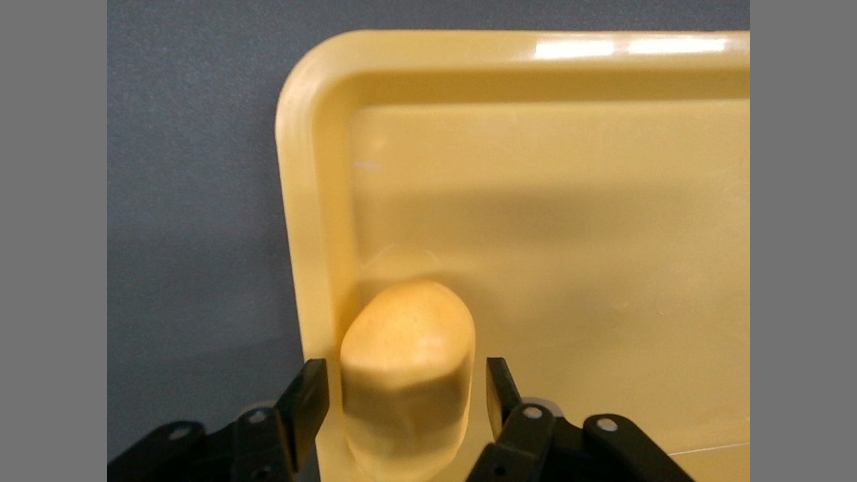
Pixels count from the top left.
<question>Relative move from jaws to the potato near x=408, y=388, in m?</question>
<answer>Right: 0.001 meters, up: 0.010 meters, back: 0.018 meters</answer>
